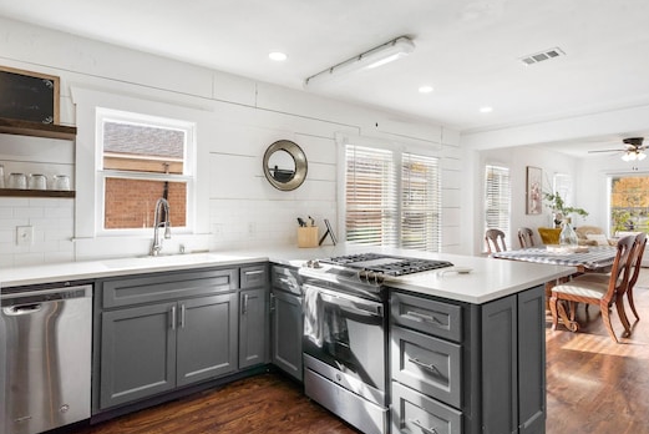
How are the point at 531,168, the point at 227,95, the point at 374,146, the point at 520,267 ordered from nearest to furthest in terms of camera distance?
the point at 520,267 → the point at 227,95 → the point at 374,146 → the point at 531,168

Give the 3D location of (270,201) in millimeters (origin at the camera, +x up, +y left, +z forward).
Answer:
(145, 504, 3837)

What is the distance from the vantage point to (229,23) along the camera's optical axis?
2.65m

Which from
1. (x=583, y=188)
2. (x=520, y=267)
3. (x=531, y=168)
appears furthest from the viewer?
(x=583, y=188)

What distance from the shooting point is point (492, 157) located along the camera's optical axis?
6.23 metres

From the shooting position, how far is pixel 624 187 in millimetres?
8320

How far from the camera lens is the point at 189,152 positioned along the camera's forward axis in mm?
3440

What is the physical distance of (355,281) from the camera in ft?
7.02

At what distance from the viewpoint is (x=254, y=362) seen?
293cm

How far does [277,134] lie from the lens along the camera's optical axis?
388cm

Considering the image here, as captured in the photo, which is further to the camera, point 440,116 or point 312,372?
point 440,116

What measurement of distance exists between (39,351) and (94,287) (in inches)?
15.6

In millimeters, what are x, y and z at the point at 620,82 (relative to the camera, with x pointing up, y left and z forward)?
(1243, -2757, 3555)

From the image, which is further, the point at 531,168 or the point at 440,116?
the point at 531,168

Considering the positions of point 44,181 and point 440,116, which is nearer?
point 44,181

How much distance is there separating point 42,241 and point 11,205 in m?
0.28

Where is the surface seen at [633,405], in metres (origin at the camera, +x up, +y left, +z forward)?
(-1.20, -1.96, 2.36)

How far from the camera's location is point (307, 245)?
383 centimetres

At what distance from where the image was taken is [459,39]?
2.78 m

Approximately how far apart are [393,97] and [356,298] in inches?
108

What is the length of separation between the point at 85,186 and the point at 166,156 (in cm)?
66

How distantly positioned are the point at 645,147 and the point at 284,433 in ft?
21.1

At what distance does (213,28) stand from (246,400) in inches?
97.8
